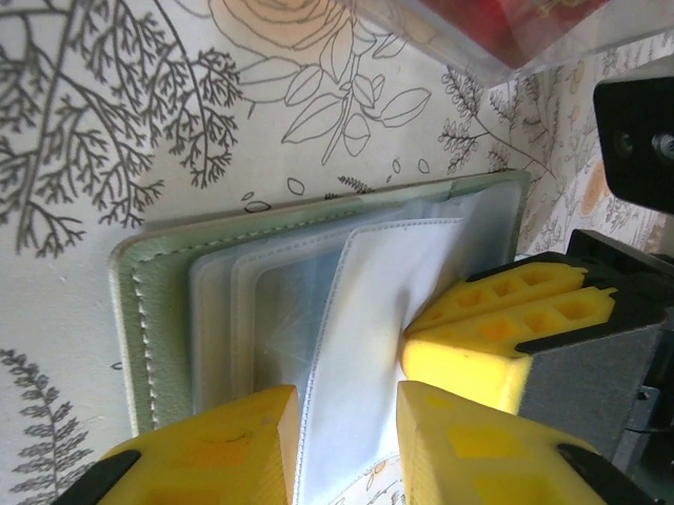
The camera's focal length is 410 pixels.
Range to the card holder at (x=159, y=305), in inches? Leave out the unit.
3

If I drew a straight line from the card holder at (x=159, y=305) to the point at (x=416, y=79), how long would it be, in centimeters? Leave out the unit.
8

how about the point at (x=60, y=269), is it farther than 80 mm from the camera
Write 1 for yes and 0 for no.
0

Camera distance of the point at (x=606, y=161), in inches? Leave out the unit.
6

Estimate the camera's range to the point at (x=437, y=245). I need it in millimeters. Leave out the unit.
131

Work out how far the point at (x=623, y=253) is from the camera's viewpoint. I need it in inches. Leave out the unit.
6

